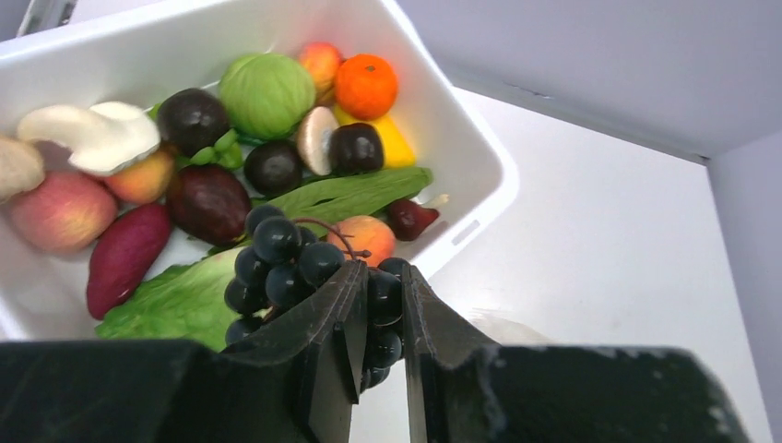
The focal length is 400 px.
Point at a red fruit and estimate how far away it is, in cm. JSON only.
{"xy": [131, 244], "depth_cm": 35.3}
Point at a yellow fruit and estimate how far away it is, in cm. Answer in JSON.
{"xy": [397, 152], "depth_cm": 48.8}
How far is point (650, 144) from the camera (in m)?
0.802
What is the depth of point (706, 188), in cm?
81.7
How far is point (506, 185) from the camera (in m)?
0.415
